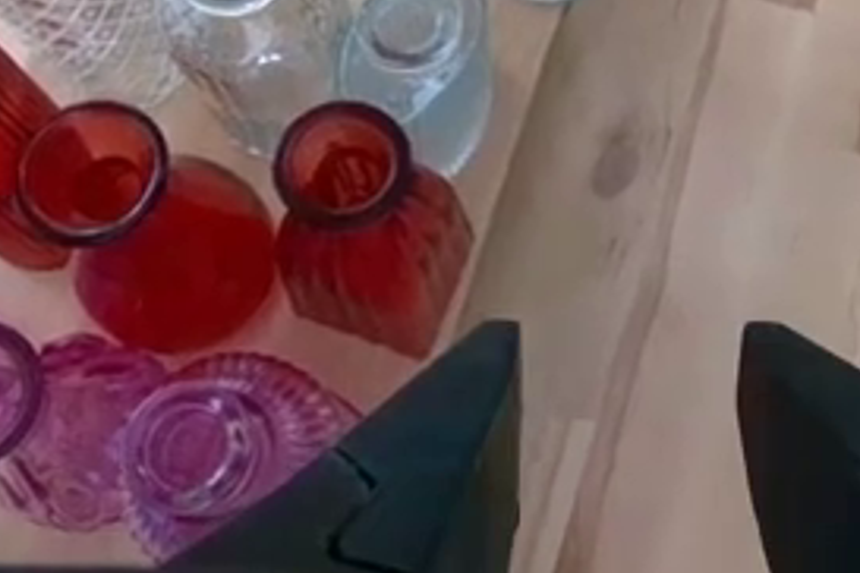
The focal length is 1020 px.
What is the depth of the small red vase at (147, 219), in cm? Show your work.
Actual size ~ 5.9 cm
Opposite edges: (82, 307), (193, 159)
Size in the image = sqrt((193 - 82)**2 + (307 - 159)**2) = 185 px
Distance from the camera = focal length * actual size / size in the image = 1020 * 5.9 / 185 = 32.5 cm
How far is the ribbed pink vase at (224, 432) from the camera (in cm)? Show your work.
Actual size ~ 5.4 cm
Opposite edges: (129, 504), (303, 373)
Size in the image = sqrt((303 - 129)**2 + (504 - 373)**2) = 218 px
Distance from the camera = focal length * actual size / size in the image = 1020 * 5.4 / 218 = 25.3 cm
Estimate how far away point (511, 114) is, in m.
0.402
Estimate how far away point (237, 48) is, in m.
0.314
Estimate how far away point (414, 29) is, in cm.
33.0
